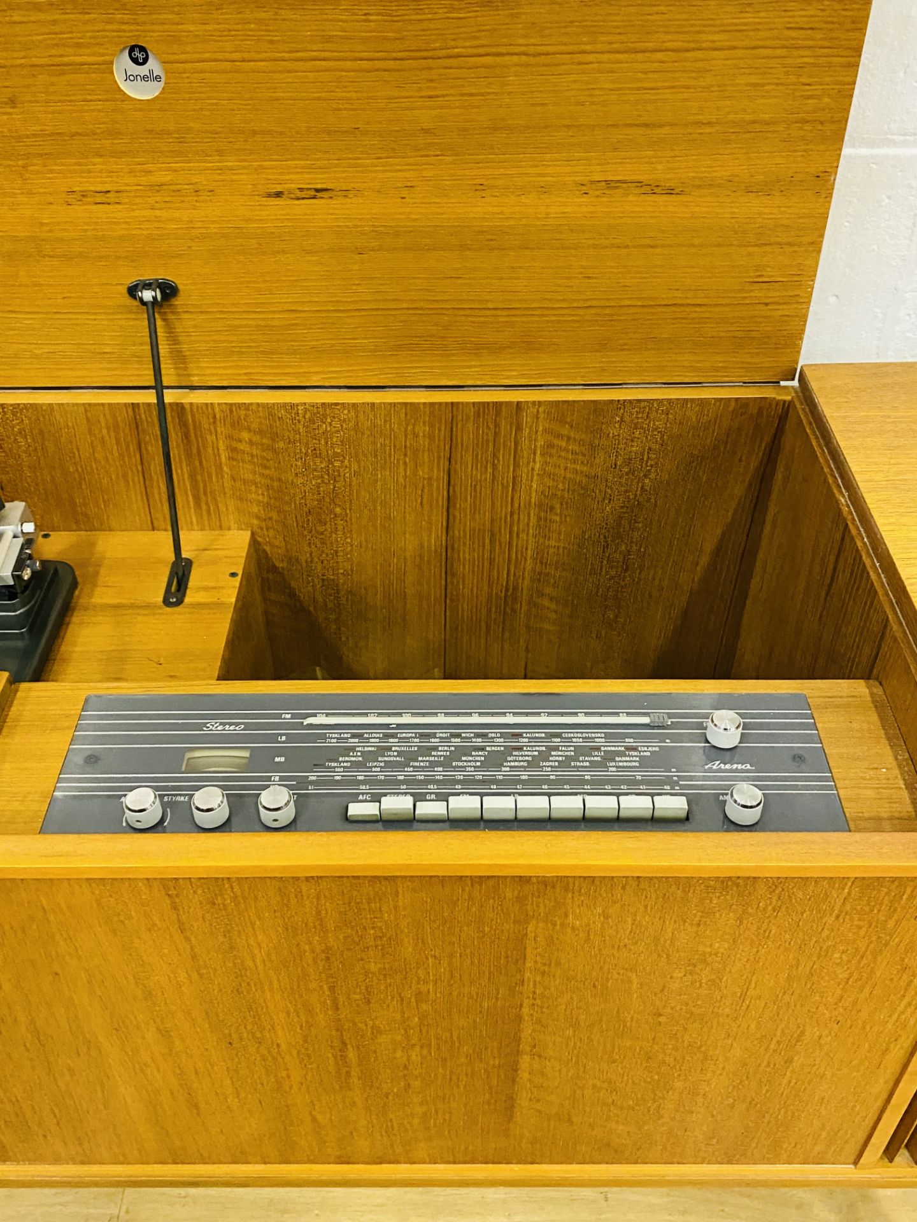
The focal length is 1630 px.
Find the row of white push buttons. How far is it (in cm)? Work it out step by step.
Location: (521, 808)
Endpoints: (348, 810), (685, 806)
Apparent span = sqrt((685 - 348)^2 + (810 - 806)^2) = 337 px
Actual span: about 20.9 cm
Depth = focal length * actual span / apparent span = 1630 * 20.9 / 337 = 101.1 cm
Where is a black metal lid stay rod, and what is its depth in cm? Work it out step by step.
Location: (149, 301)
Endpoints: (149, 281), (179, 604)
Apparent span = sqrt((179 - 149)^2 + (604 - 281)^2) = 324 px
Actual span: about 24.3 cm
Depth = focal length * actual span / apparent span = 1630 * 24.3 / 324 = 122.2 cm
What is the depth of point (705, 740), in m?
1.068
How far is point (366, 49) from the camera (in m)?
1.124
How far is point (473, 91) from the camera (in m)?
1.144
